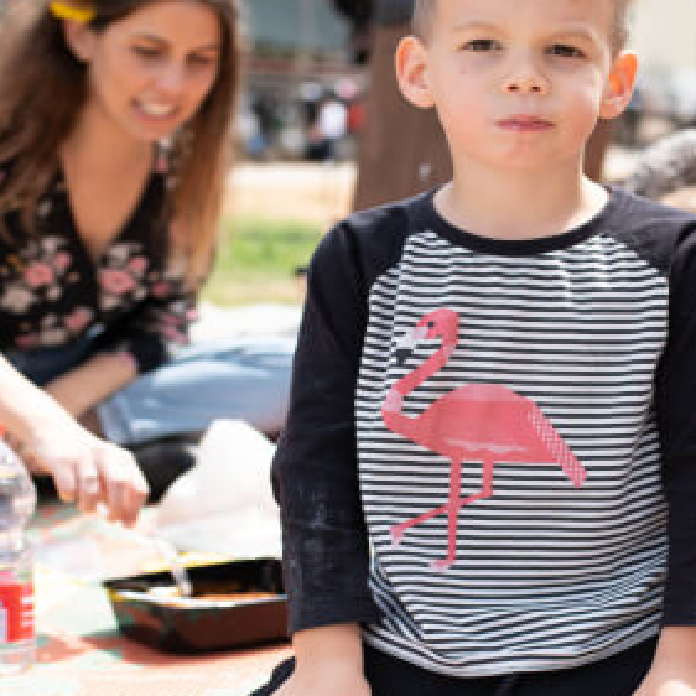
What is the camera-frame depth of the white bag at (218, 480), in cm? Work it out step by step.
Opposite edges: (221, 420), (221, 557)
Physical span parallel to the image plane ≈ 28.5 cm
Span in the image = 557 − 420 = 137 px
Focal length ≈ 1610 px
Distance from the camera = focal length × physical span ÷ span in the image = 1610 × 28.5 ÷ 137 = 334.9 cm
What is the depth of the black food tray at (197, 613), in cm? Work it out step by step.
Opposite edges: (115, 621), (287, 598)
Physical span parallel to the image plane ≈ 29.3 cm
Span in the image = √((287 − 115)² + (621 − 598)²) = 174 px
Distance from the camera = focal length × physical span ÷ span in the image = 1610 × 29.3 ÷ 174 = 271.1 cm
